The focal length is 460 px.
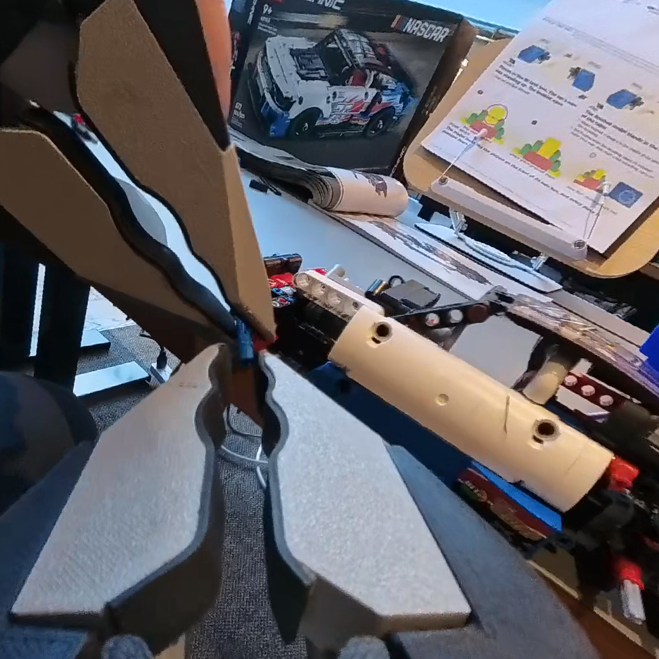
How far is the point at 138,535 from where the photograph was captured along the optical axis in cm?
6.6

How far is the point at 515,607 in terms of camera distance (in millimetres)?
66

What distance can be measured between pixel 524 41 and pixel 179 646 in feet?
3.245

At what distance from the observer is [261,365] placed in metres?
0.123

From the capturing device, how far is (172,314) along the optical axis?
0.477 ft

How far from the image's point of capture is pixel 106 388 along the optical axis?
1102 mm

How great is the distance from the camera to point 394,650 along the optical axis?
5.8cm

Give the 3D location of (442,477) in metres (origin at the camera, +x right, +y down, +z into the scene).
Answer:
(0.040, 0.057, 0.177)

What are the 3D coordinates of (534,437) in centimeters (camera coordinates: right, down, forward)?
(6.8, 3.9, 17.2)

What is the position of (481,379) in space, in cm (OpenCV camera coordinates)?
(5.2, 2.0, 17.7)

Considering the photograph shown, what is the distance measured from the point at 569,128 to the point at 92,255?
73.7cm

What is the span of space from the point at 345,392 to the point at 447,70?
741 mm

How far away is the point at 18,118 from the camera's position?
0.396ft

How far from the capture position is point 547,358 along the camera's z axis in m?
0.185

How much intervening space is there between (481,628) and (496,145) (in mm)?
754

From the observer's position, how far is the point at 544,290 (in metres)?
0.747
